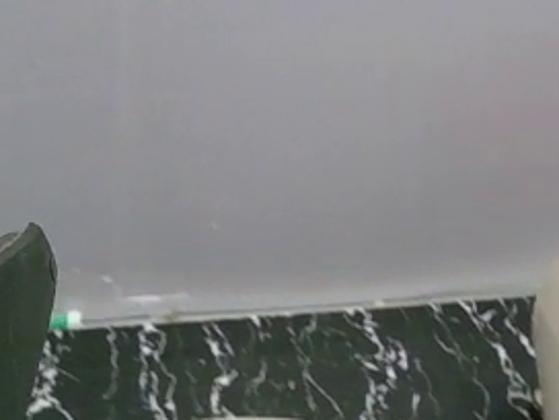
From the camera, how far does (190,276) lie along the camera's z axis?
891 mm

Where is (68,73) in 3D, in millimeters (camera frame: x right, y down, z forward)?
(-171, -113, 731)

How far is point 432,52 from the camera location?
2.582 feet

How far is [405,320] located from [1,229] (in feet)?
1.337

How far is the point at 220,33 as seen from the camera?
2.412 ft

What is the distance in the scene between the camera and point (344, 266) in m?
0.926

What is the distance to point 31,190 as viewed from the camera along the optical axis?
793mm

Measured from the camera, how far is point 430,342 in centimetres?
90.1

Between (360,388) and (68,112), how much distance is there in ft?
1.201

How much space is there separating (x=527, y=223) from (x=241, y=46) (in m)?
0.386

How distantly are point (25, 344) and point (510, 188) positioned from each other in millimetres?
816

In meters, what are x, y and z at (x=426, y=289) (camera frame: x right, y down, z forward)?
(0.158, 0.083, 0.953)

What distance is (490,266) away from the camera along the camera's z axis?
3.180ft

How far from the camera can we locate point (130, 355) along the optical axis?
846mm

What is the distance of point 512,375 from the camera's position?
880 millimetres

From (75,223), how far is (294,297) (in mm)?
239

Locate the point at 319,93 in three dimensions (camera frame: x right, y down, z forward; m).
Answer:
(0.037, -0.105, 0.791)
